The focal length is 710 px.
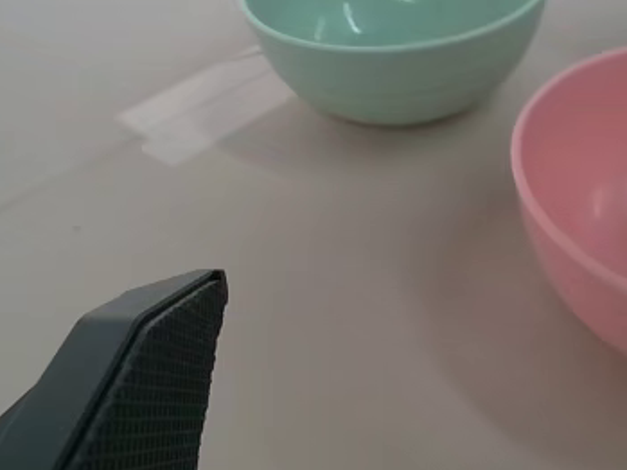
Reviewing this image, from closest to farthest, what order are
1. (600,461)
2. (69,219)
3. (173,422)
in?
(173,422) < (600,461) < (69,219)

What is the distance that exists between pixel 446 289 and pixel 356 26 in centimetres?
17.6

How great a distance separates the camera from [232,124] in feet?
1.12

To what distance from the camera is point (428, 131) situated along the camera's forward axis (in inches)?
12.16

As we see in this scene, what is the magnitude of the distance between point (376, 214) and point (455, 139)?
5.5cm

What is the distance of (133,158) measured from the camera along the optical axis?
1.099ft

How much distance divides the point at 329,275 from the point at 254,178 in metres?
0.07

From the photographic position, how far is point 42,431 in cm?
6.5

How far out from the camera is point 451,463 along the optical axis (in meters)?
0.19

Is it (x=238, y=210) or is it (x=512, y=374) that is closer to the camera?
(x=512, y=374)

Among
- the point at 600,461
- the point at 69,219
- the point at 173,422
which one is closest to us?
the point at 173,422

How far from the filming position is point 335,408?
0.21 metres

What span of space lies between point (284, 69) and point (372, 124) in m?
0.05

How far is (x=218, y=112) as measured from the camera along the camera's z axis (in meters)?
0.35

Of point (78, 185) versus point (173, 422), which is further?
point (78, 185)

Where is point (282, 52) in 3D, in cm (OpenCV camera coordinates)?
(-1.2, -7.3, 28.8)

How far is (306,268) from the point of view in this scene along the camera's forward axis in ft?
0.86

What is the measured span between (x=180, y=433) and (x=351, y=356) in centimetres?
14.8

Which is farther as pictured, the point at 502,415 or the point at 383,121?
the point at 383,121

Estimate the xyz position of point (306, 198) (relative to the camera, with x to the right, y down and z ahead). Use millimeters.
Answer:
(-2, -15, 292)

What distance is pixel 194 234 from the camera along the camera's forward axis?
28.8cm

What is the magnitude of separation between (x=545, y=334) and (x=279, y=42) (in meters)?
0.15

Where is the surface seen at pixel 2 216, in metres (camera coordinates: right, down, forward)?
(-0.131, -0.008, 0.319)
